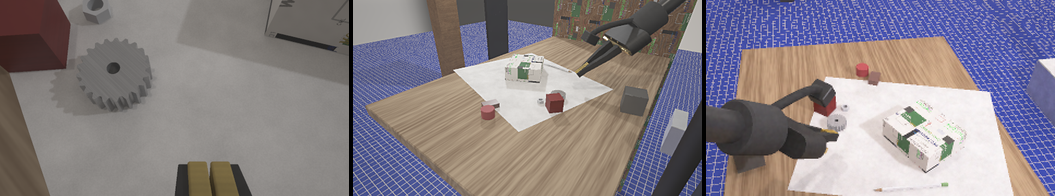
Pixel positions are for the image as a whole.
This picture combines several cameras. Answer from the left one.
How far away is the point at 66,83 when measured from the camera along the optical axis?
0.15 m

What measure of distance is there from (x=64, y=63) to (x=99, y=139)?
5.2cm

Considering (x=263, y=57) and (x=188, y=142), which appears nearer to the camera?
(x=188, y=142)

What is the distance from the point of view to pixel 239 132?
0.14 meters

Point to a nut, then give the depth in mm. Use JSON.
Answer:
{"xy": [98, 15], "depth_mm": 162}

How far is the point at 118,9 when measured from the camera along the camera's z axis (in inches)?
6.87

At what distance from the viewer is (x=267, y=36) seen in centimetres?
16.6

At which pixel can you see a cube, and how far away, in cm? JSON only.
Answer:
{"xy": [33, 35], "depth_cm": 12.6}

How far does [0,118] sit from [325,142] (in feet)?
0.59

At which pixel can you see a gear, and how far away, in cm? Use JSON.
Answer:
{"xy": [118, 83], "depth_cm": 13.6}

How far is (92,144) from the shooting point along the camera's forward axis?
0.14 metres

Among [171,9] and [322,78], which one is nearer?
[322,78]

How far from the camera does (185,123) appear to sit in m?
0.14

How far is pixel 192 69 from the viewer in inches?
6.15

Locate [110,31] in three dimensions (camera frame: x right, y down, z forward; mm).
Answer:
(-42, -43, 167)

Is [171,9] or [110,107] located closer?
[110,107]

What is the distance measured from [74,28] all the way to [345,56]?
0.17 m

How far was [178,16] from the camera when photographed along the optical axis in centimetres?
17.2

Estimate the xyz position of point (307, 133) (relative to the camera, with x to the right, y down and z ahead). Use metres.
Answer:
(0.072, 0.019, 0.140)

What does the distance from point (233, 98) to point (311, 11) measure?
6.2cm
